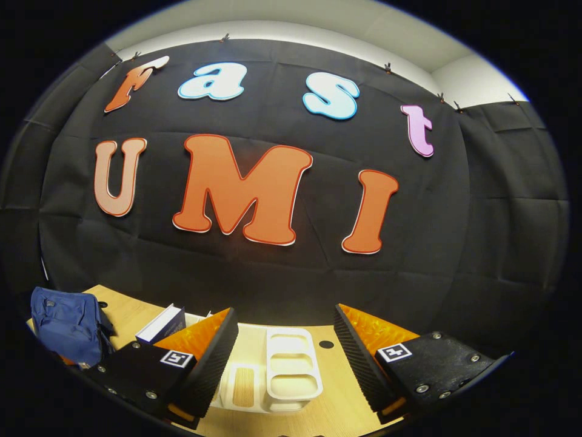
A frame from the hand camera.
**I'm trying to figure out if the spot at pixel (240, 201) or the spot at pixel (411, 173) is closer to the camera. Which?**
the spot at pixel (240, 201)

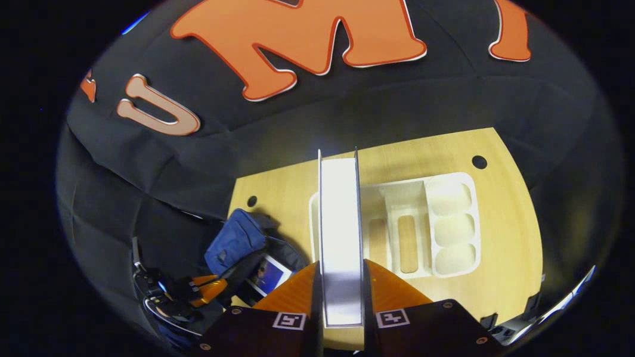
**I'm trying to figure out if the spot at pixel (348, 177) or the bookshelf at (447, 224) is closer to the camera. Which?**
the spot at pixel (348, 177)

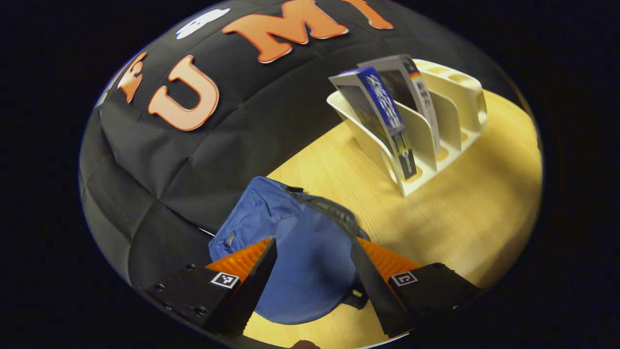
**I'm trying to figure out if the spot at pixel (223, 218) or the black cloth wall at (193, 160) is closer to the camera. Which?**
the black cloth wall at (193, 160)

